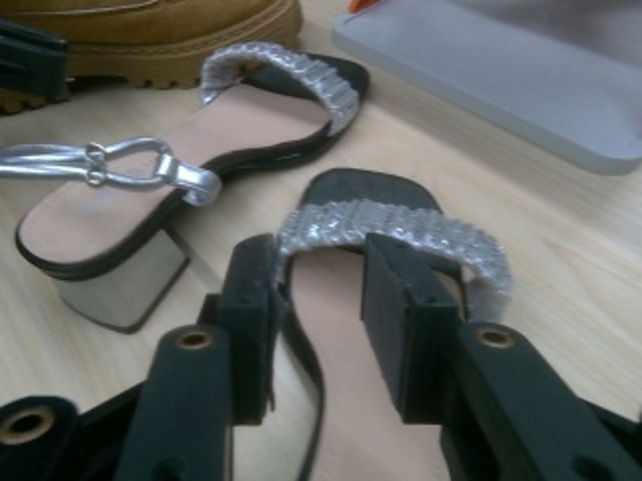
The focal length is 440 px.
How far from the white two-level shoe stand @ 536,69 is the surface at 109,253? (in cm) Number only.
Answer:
30.4
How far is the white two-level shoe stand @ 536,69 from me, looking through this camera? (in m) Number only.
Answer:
0.317
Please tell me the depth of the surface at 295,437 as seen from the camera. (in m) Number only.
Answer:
0.173
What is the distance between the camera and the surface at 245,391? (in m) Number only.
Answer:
0.076
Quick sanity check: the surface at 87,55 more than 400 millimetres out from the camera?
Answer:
No
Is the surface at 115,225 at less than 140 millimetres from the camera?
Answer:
No
